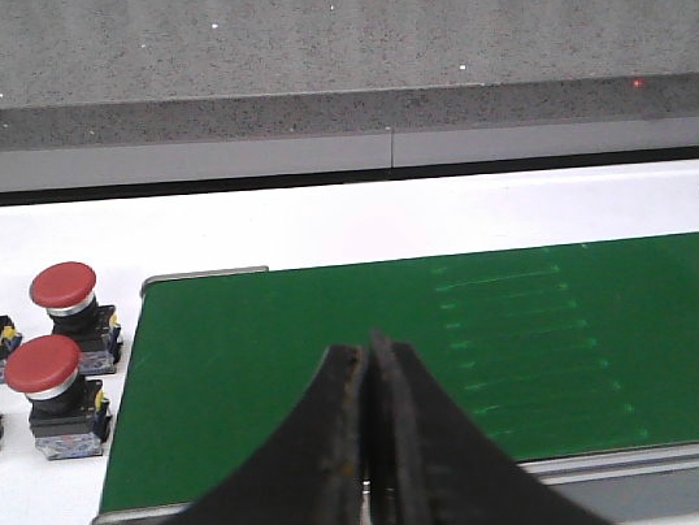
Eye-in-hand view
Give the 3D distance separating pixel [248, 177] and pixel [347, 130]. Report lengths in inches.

roughly 4.1 in

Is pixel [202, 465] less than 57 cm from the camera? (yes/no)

yes

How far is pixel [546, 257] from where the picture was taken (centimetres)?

roughly 40.7 cm

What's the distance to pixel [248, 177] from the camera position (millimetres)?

roughly 590 mm

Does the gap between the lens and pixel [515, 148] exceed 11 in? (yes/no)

yes

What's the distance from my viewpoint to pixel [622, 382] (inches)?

roughly 13.2 in

